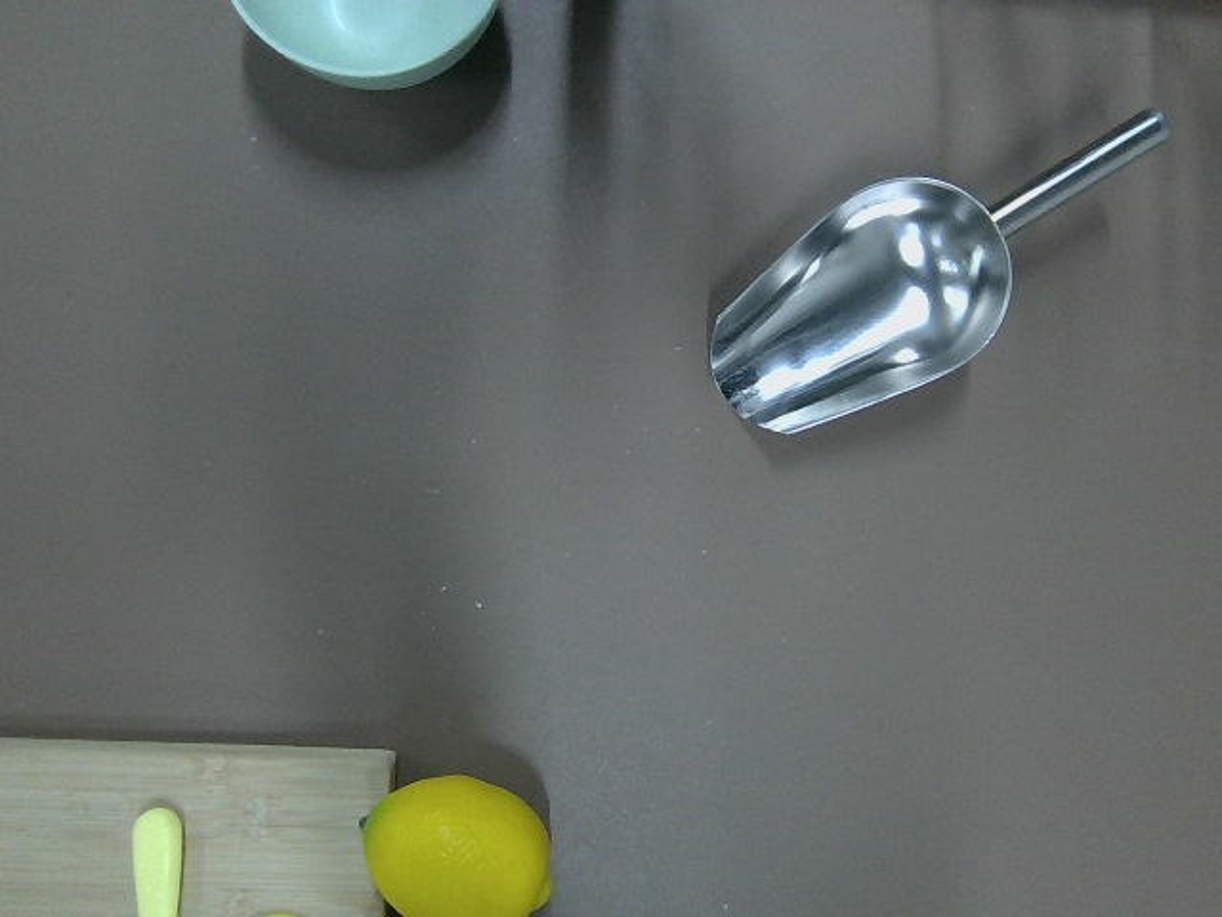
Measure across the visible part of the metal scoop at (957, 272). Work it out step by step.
Real size ≈ 8.7 cm
Endpoints: (882, 184), (999, 322)
Size in pixels = √((999 - 882)² + (322 - 184)²) = 181 px
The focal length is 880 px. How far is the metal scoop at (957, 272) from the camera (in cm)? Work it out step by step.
Distance from the camera = focal length · real size / size in pixels = 880 · 8.7 / 181 = 42.3 cm
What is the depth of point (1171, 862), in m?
0.458
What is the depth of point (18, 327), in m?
0.440
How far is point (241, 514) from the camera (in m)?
0.442
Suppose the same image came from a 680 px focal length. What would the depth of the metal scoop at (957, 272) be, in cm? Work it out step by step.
Distance from the camera = focal length · real size / size in pixels = 680 · 8.7 / 181 = 32.7 cm
